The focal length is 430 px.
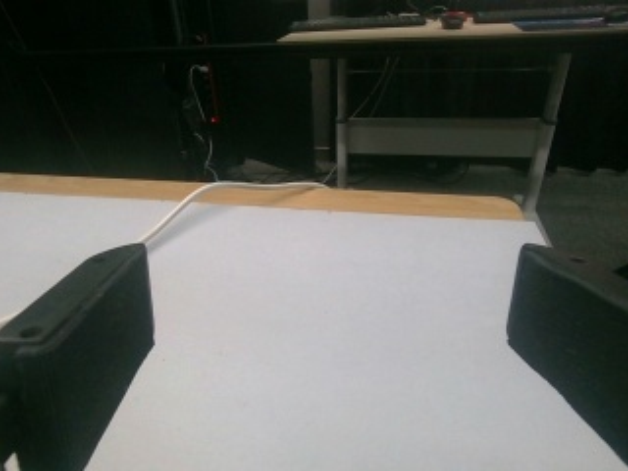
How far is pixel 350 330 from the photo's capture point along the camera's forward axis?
0.303 metres

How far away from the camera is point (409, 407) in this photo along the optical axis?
0.811 feet

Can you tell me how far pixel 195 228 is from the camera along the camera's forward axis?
43.8 cm

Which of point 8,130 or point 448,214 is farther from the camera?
point 8,130

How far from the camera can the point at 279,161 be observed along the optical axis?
2288 mm

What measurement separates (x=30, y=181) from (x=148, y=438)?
1.834 feet

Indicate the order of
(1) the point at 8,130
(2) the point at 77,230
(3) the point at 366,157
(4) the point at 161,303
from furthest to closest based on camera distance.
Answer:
(3) the point at 366,157 → (1) the point at 8,130 → (2) the point at 77,230 → (4) the point at 161,303

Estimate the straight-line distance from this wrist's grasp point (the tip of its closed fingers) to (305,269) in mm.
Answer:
256

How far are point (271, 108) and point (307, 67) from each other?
30.2 cm

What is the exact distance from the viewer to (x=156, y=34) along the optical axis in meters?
1.563

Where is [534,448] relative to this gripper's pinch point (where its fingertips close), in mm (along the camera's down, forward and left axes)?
(102, 112, -112)

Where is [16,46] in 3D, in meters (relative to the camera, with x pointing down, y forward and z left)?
(-0.616, 1.305, 0.965)

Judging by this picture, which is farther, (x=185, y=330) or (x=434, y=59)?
(x=434, y=59)

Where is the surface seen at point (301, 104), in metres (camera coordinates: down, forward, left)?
(-0.632, 2.065, 0.065)

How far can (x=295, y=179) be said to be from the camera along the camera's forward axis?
2.268m

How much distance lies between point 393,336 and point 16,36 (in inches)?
63.94

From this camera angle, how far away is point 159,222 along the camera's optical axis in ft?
1.376

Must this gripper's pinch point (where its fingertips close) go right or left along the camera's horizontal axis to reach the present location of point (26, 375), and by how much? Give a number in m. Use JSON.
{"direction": "left", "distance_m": 0.042}

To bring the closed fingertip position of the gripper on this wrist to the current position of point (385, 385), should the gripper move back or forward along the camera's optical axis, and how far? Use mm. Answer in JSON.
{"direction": "forward", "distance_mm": 147}

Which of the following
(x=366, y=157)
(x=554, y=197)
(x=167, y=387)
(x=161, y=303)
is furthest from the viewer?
(x=366, y=157)

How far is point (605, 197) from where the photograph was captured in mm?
2067

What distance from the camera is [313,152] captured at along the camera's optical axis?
2.167 meters

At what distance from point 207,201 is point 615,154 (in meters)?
2.405

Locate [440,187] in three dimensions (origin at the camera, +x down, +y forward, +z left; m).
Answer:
(-0.241, 2.193, -0.629)

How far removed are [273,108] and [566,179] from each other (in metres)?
1.530

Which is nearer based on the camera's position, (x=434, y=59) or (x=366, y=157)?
(x=434, y=59)

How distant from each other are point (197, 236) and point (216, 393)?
0.202 m
